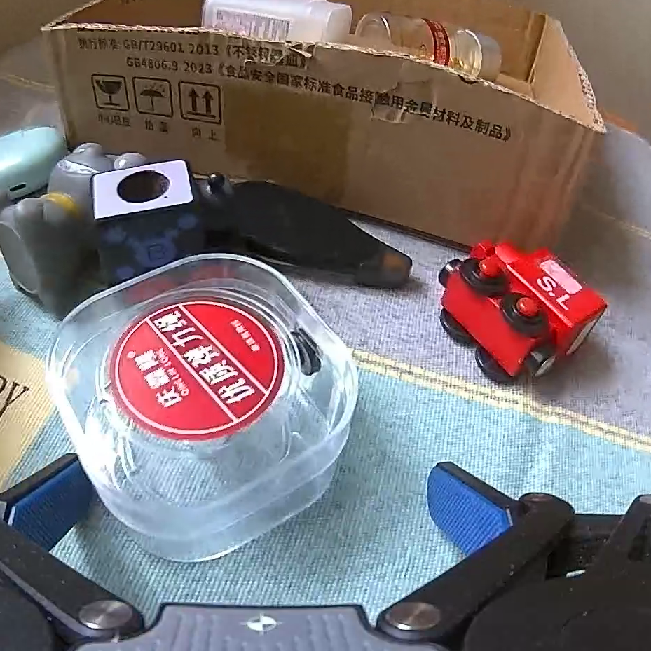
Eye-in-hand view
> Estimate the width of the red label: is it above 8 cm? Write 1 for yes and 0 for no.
0
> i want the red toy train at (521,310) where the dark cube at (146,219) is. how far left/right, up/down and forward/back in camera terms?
12.2 cm to the left, 2.8 cm up, 0.1 cm back.
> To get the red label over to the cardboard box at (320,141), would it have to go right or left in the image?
Right.
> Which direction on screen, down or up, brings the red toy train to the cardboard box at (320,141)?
Up.
